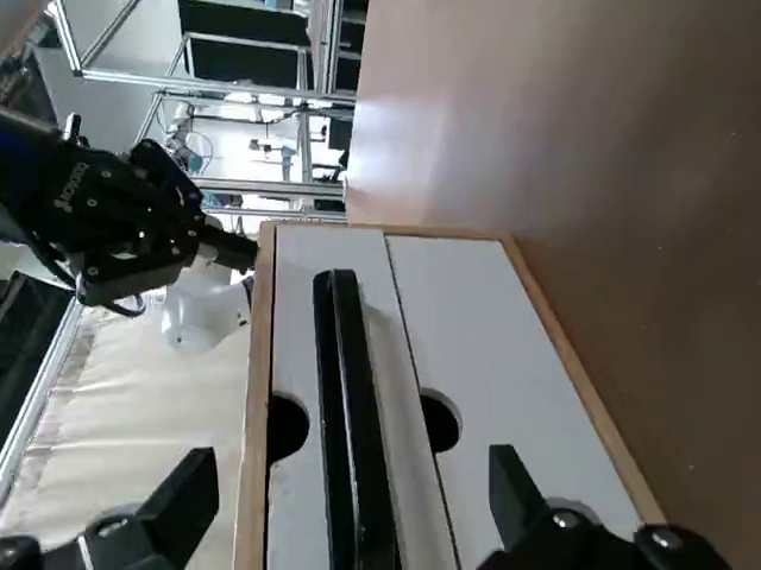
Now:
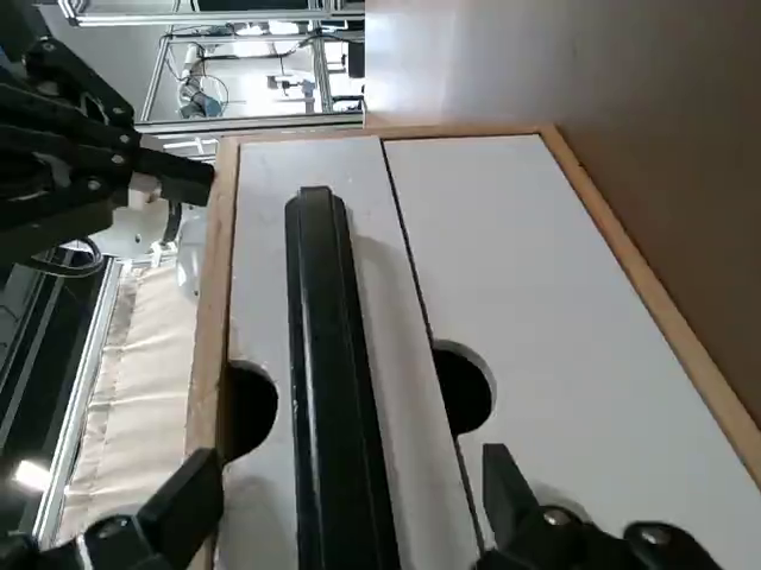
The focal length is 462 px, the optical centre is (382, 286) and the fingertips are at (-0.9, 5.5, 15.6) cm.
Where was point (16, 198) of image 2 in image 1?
[120, 256]
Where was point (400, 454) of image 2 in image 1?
[394, 463]
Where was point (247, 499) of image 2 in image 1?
[290, 486]
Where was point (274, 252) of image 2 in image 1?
[305, 312]
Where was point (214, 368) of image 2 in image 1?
[264, 394]
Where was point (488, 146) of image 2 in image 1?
[462, 247]
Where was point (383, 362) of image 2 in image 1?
[384, 399]
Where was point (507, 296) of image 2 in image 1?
[472, 360]
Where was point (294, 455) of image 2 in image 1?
[322, 458]
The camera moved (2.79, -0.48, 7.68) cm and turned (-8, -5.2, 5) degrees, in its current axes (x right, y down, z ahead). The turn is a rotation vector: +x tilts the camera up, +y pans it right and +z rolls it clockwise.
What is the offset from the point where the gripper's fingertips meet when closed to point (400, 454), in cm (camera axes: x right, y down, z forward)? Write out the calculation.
Same point in image 1: (394, 463)
Lens distortion: small
With the camera's turn undone = (394, 463) rotated by (8, 5.2, -5) degrees = (447, 390)
Disparity in y = 390 − 454 = -64 px
Pixels from centre = 390 − 286 = 104 px
Depth = (focal length × move down − pixels from centre × move ahead) / disparity = (462 × (-0.48) − 104 × 7.68) / (-64) = (-221.76 − 798.72) / (-64) = -1020.48 / (-64) = 15.9 cm
Right of the camera = (x − centre x) × depth / focal length = (400 − 382) × 15.9 / 462 = 0.6 cm
Down from the camera = (y − centre y) × depth / focal length = (454 − 286) × 15.9 / 462 = 5.8 cm
Offset = (right, down, depth) − fingertips = (0.6, 5.8, 15.9) − (-0.9, 5.5, 15.6) = (1.5, 0.3, 0.3) cm
Between the fingers? yes
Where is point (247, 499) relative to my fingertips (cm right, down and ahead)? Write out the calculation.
Same point in image 1: (290, 486)
Lens distortion: small
With the camera's turn undone = (290, 486) rotated by (8, 5.2, -5) degrees = (350, 416)
Disparity in x = 350 − 247 = 103 px
Pixels from centre = 350 − 382 = -32 px
Depth = (focal length × move right − pixels from centre × move ahead) / disparity = (462 × 2.79 − (-32) × 7.68) / 103 = (1288.98 − (-245.76)) / 103 = 1534.74 / 103 = 14.9 cm
Right of the camera = (x − centre x) × depth / focal length = (247 − 382) × 14.9 / 462 = -4.4 cm
Down from the camera = (y − centre y) × depth / focal length = (499 − 286) × 14.9 / 462 = 6.9 cm
Offset = (right, down, depth) − fingertips = (-4.4, 6.9, 14.9) − (-0.9, 5.5, 15.6) = (-3.5, 1.4, -0.7) cm
Between the fingers? maybe
